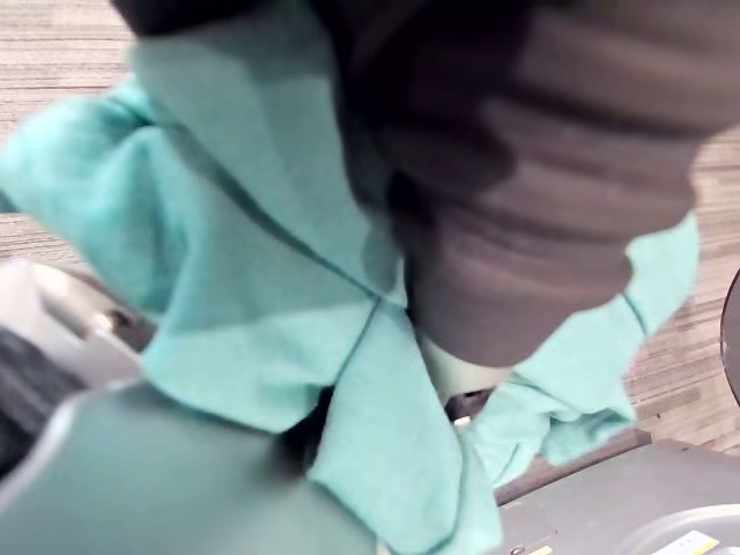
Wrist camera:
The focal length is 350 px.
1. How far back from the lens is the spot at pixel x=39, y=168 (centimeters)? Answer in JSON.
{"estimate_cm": 6.6}
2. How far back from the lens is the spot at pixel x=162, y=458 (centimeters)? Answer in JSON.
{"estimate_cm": 6.5}
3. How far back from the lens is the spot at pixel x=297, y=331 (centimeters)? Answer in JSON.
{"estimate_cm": 6.9}
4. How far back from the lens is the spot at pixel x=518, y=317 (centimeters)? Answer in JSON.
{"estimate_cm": 6.9}
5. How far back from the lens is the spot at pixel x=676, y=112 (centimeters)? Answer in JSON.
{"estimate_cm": 6.2}
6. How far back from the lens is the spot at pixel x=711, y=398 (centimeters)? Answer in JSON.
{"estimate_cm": 81.9}
